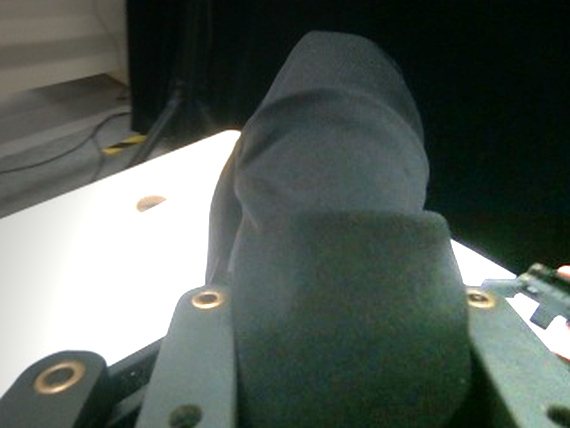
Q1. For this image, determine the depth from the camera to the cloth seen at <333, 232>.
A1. Around 2.7 in

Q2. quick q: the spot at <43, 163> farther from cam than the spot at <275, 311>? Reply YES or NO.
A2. YES

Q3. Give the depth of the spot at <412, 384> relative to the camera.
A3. Around 2.4 in

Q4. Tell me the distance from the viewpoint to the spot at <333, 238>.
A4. Around 2.6 in

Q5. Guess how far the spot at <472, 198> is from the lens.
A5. Around 34.7 in

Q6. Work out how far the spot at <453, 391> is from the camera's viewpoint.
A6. Around 2.4 in

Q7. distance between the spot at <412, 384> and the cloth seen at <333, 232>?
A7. Around 1.1 in

